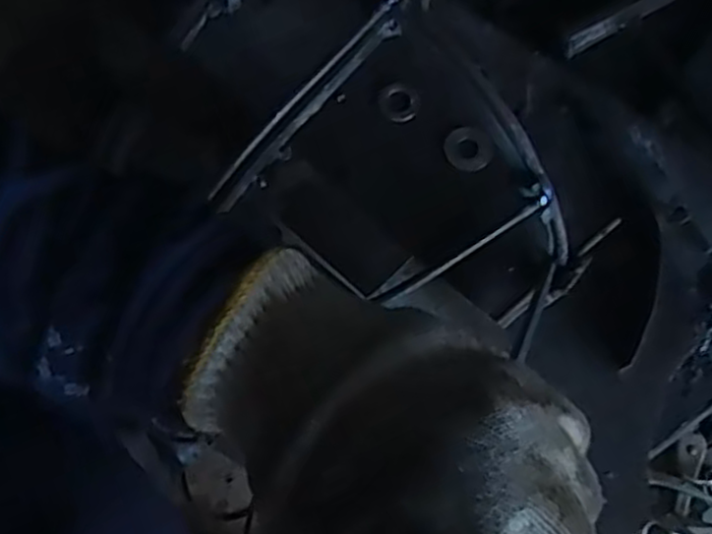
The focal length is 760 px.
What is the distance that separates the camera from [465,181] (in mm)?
423

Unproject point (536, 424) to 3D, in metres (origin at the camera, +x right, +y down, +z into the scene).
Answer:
(0.053, 0.046, 0.224)

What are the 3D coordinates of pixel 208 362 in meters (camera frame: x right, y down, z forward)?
(-0.046, 0.030, 0.238)

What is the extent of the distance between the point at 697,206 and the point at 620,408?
12.6 cm

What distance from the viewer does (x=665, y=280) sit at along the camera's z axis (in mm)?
415

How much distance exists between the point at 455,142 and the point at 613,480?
0.661 ft

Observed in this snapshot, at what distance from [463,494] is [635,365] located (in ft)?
0.774

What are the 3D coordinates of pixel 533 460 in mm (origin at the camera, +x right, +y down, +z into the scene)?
(50, 55, 214)

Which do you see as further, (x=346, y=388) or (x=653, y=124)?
(x=653, y=124)

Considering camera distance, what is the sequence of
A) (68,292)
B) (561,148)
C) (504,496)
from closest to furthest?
(504,496)
(68,292)
(561,148)

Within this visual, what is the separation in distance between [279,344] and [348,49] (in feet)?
0.451

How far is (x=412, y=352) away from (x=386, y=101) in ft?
0.797

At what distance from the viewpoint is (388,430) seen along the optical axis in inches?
8.43

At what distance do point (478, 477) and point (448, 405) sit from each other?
21 mm

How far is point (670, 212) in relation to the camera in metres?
0.424

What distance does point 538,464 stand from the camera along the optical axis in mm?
214

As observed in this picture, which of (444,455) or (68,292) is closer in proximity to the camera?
(444,455)

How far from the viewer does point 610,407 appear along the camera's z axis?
39.6cm

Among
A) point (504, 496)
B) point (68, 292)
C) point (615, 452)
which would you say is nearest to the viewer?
point (504, 496)

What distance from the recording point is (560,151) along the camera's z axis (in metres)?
0.429

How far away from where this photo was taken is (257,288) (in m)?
0.246

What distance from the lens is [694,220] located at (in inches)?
16.67
